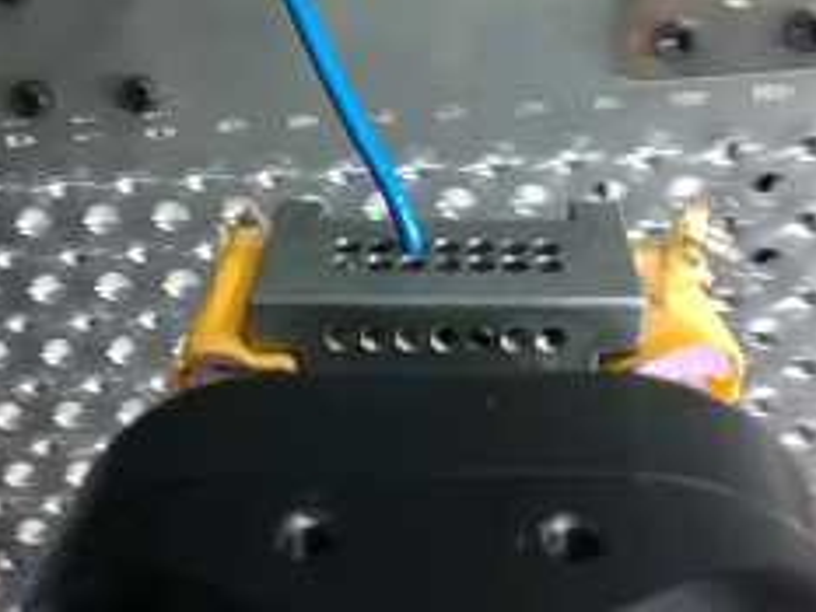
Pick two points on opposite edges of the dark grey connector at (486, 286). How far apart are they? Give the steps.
True span ≈ 4.4 cm
Edges: (253, 284), (639, 288)
Apparent span = √((639 - 253)² + (288 - 284)²) = 386 px
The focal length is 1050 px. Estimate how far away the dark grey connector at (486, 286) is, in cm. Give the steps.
Depth = focal length · true span / apparent span = 1050 · 4.4 / 386 = 12.0 cm
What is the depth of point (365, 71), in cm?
27.2
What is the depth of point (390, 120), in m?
0.275
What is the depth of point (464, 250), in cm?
12.5
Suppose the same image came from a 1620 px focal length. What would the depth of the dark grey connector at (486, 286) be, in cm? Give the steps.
Depth = focal length · true span / apparent span = 1620 · 4.4 / 386 = 18.5 cm
